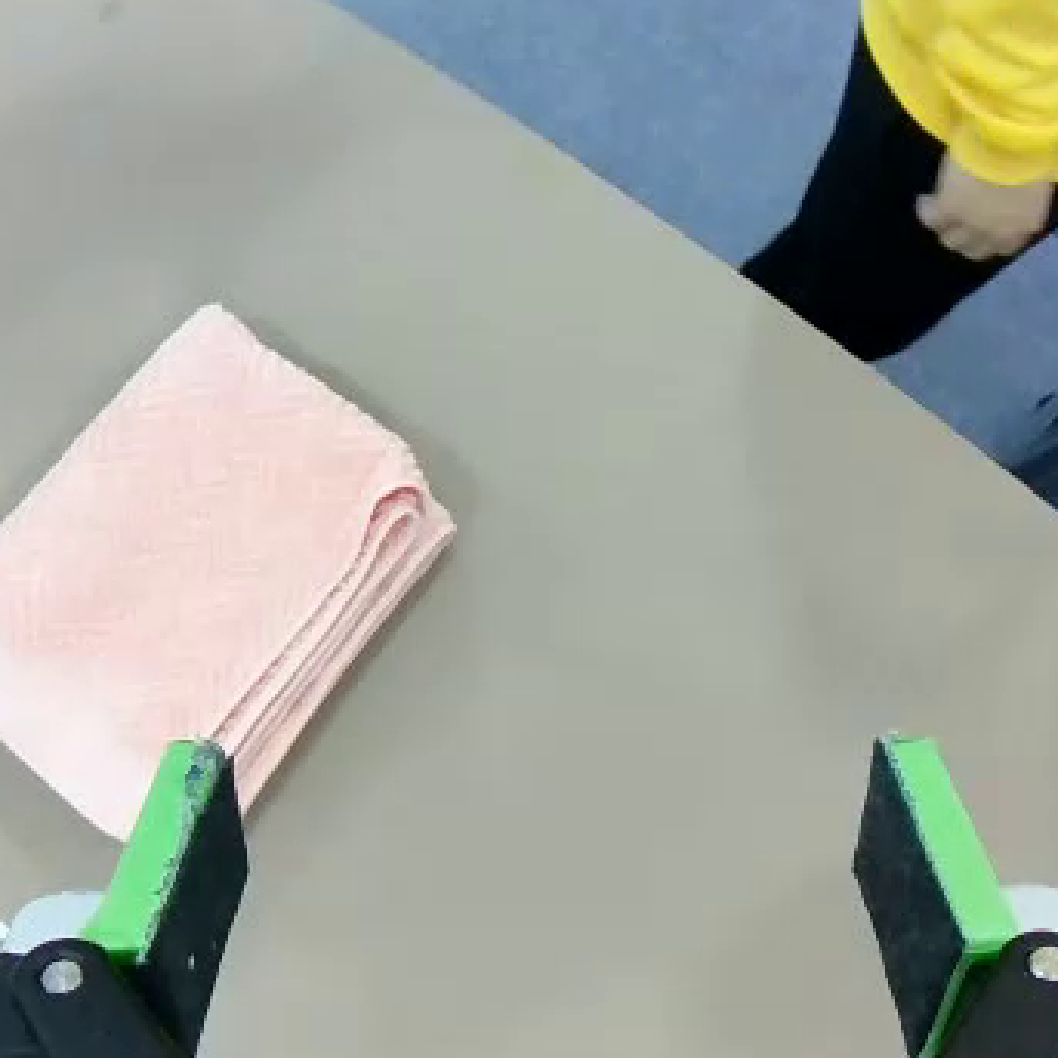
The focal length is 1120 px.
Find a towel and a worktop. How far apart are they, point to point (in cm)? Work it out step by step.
Towel: pixel (192, 562), depth: about 57.9 cm
Worktop: pixel (754, 615), depth: about 64.8 cm
Gap across the image: about 31.5 cm
Depth gap = 64.8 - 57.9 = 6.9 cm
Straight-line distance = sqrt(gap across the image^2 + depth gap^2) = sqrt(31.5^2 + 6.9^2) = 32.2 cm
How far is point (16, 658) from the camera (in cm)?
54.8
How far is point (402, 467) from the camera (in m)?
0.582
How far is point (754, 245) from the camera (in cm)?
172.7
